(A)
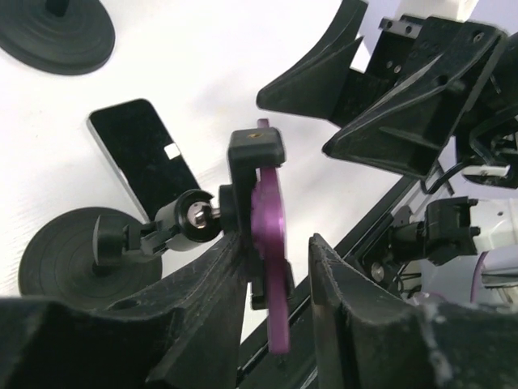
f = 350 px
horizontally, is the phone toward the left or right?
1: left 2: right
1
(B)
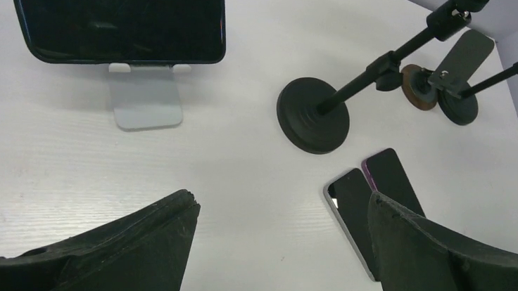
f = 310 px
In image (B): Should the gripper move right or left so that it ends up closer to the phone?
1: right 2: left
2
